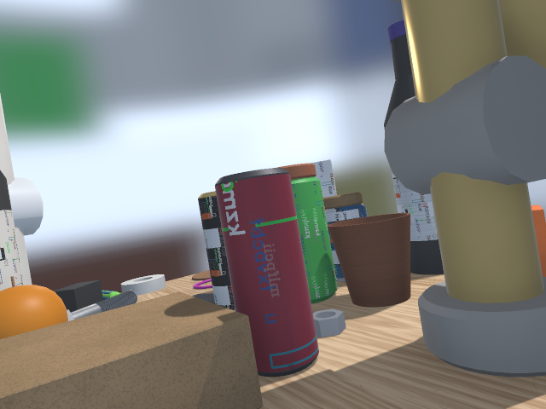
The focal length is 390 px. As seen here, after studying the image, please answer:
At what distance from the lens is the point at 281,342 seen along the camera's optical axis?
0.25 meters

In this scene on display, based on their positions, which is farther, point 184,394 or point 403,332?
point 403,332

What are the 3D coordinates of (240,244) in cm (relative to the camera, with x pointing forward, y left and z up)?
(24.9, 2.1, -2.6)

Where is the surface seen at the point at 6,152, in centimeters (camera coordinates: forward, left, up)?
(51.8, 35.7, 6.9)

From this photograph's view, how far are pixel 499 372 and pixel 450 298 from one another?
4.8 centimetres

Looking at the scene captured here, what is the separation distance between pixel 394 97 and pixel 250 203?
0.991 ft

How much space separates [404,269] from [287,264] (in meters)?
0.16

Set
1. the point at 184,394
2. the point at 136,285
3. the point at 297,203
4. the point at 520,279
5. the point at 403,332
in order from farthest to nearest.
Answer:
the point at 136,285
the point at 297,203
the point at 403,332
the point at 520,279
the point at 184,394

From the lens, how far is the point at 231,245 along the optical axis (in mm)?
254

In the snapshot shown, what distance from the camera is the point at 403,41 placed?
1.517 feet

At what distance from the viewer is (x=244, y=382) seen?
210 millimetres

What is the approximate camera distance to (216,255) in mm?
413

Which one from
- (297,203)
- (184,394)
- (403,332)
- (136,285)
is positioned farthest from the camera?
(136,285)

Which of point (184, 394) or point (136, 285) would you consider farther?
point (136, 285)

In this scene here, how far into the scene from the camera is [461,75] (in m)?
0.22

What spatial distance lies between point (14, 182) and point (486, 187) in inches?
22.00

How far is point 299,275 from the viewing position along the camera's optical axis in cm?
25.6

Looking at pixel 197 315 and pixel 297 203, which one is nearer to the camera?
pixel 197 315

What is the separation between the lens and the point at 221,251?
1.348 feet

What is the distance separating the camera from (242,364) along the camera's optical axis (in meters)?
0.21

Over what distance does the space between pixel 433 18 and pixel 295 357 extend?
0.726ft

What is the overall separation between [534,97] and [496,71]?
0.103 feet

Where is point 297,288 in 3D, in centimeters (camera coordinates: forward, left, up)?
(25.3, -1.6, -5.5)
